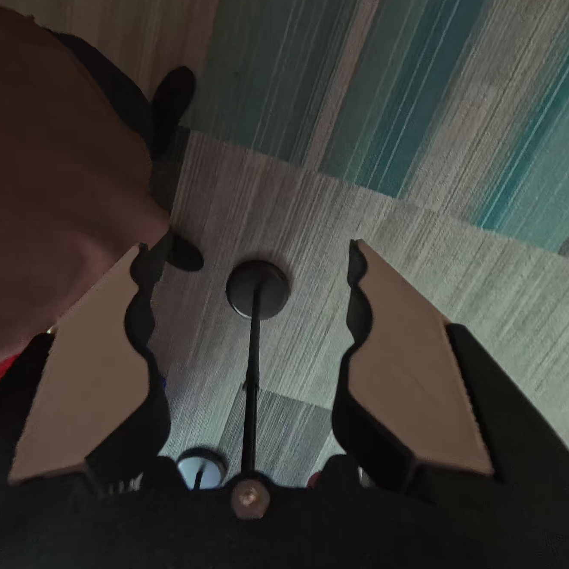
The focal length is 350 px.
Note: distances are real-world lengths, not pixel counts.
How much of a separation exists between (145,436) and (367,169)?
1270 millimetres

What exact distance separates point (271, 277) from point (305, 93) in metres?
0.633

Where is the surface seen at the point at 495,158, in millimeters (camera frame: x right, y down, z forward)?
(702, -427, 1230)

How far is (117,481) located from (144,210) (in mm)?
434

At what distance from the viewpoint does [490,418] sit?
0.073 meters

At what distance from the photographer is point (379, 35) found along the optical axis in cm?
108.2

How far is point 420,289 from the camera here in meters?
1.391

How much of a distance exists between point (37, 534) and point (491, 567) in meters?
0.063

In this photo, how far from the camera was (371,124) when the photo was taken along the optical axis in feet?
3.845

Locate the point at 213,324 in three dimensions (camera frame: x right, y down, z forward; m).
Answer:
(-0.296, 0.162, 1.405)

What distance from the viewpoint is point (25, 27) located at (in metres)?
0.318

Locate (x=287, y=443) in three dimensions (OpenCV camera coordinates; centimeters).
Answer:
(0.7, 73.2, 163.0)

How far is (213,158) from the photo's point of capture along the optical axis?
1183 mm

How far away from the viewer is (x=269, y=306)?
4.436 ft

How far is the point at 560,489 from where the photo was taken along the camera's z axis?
0.063m

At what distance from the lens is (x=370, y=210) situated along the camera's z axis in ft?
4.174

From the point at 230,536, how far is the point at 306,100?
126.3 cm
